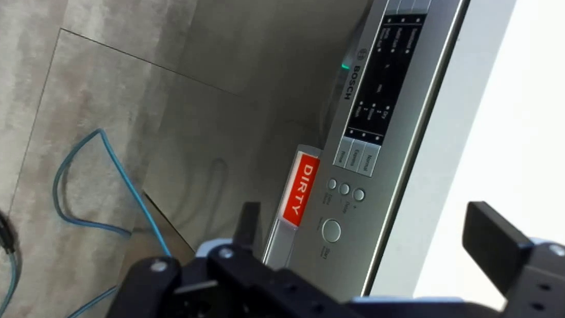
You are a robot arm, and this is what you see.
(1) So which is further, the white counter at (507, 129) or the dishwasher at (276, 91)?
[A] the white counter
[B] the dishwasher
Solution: B
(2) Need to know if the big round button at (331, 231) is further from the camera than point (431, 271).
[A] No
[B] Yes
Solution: B
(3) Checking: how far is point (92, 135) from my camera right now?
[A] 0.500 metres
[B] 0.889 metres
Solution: B
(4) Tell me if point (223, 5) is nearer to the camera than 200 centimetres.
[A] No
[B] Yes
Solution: B
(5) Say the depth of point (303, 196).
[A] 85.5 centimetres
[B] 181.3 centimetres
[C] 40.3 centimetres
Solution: C
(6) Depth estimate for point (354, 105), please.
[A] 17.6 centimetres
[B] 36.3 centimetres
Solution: B
